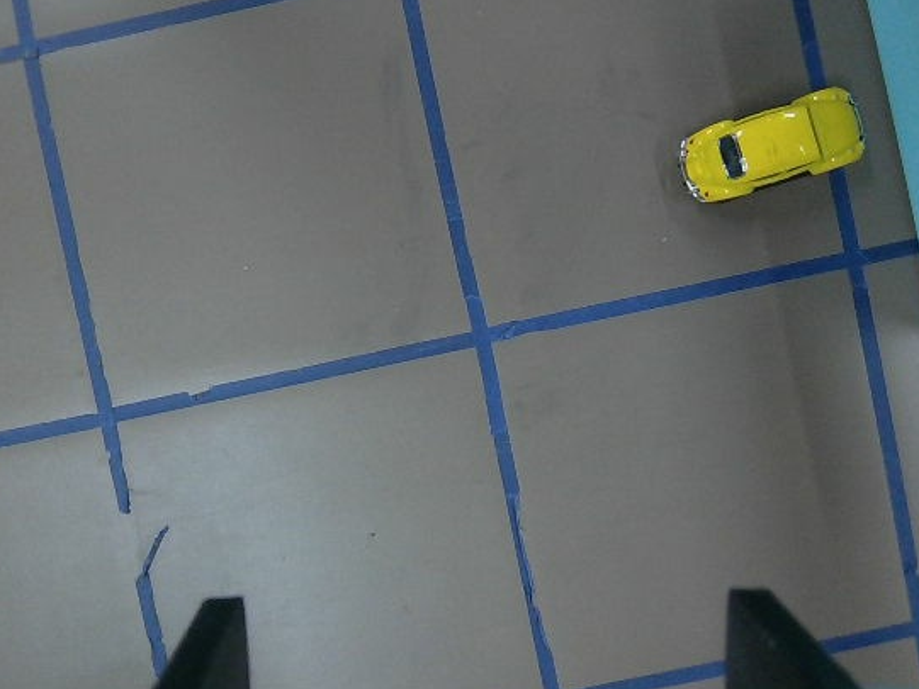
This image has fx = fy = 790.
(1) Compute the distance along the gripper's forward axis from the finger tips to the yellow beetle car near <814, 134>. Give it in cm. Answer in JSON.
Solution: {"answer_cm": 31.0}
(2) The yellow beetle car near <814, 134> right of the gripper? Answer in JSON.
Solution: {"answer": true}
